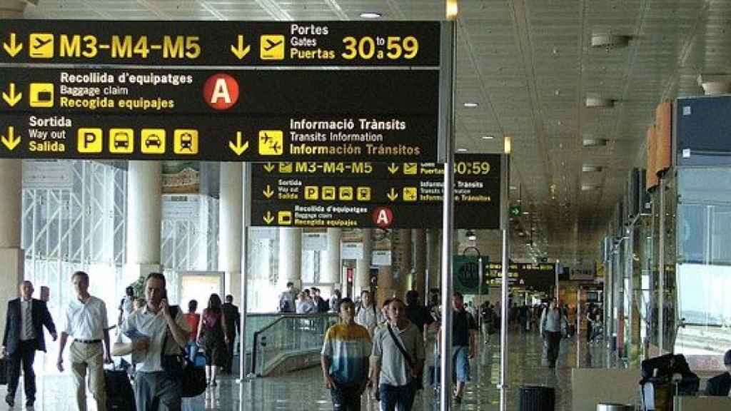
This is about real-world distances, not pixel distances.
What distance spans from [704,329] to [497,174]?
28.5 ft

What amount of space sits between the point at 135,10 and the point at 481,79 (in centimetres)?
835

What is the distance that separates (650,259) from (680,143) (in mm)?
5417

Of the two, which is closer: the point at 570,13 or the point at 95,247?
the point at 570,13

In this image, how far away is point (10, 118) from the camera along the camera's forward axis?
1186cm

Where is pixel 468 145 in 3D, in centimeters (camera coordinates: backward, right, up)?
(-4147, 308, 178)

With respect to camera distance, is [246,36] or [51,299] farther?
[51,299]

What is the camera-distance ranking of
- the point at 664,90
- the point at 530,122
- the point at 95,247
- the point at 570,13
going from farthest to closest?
the point at 95,247 > the point at 530,122 > the point at 664,90 > the point at 570,13

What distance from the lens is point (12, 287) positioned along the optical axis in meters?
21.9

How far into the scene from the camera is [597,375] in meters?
14.9

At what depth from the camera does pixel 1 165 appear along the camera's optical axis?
22.5 meters

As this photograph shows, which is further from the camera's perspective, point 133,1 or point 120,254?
point 120,254

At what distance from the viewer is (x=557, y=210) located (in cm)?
6819

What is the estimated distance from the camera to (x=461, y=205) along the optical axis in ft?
74.5

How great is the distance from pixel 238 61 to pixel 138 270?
72.6 ft

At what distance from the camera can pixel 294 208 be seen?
74.3 feet

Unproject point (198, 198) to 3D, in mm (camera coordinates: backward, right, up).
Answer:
(-38906, -4668, 210)

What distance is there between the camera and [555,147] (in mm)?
40625

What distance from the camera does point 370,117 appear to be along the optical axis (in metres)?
11.3

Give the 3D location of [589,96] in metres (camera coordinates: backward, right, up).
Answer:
(-30.17, 4.86, 2.36)

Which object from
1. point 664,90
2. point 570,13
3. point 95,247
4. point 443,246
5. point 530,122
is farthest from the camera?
point 95,247

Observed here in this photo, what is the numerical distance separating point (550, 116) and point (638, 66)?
25.6 feet

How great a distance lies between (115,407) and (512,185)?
138ft
